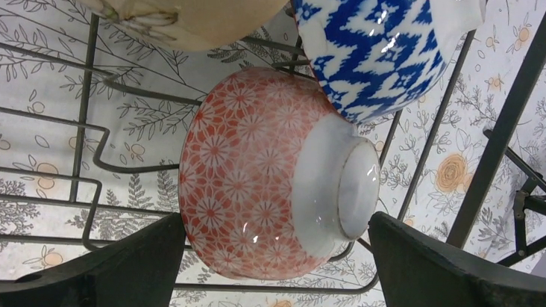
Operator: How much reach is still needed along the approach axis to get level with the beige bowl at (192,23)? Tell me briefly.
Robot: The beige bowl at (192,23): 0.027 meters.
Operator: I need to line up with the pink patterned bowl at (278,172). How far sideways? Tell me briefly.
Robot: Should be 0.001 meters right.
Operator: Estimate how far the beige bowl at (192,23) sits to the left or right of the gripper tips. Tell me briefly.
Robot: I'd say 0.028 meters left.
